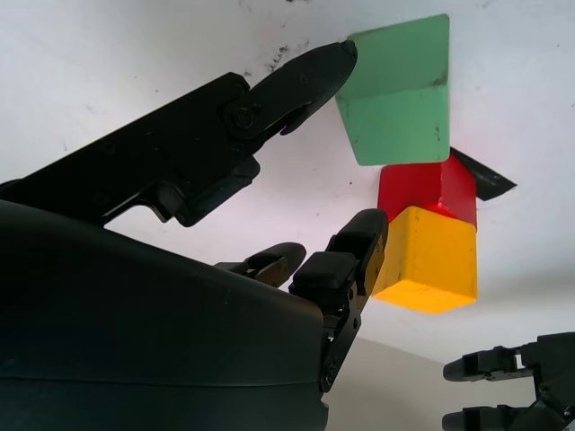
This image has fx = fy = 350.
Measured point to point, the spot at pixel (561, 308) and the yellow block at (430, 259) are 32.9 centimeters apart.
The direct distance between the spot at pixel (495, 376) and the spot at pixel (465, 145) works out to 24.7 centimeters.
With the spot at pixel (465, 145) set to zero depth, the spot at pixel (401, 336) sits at 47.3 centimeters.
